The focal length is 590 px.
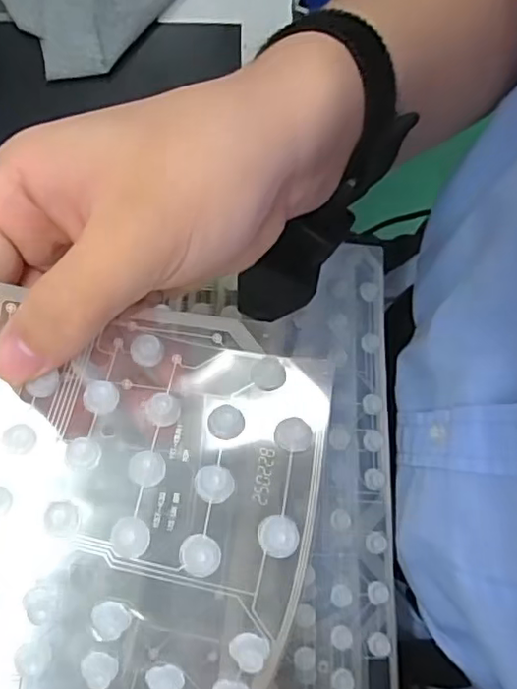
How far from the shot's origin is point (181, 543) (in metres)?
0.15

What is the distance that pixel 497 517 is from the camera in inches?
10.27

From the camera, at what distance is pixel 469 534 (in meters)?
0.27

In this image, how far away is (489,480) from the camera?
265mm

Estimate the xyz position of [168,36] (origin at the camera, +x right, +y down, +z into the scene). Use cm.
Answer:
(-5.8, -18.3, 34.8)

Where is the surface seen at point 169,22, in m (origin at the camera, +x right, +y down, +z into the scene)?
(-0.057, -0.192, 0.348)

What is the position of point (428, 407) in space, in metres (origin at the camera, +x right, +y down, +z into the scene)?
(0.079, 0.031, 0.319)

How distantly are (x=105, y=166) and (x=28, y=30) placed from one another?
23.6 cm

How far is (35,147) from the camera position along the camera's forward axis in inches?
6.31

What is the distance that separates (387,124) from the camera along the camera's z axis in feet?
0.75

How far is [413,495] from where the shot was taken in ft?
1.02

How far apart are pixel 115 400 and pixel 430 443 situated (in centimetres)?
18.4

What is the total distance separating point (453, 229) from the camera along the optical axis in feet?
1.11

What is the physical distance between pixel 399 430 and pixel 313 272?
127 mm

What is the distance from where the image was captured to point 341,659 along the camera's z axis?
0.974ft
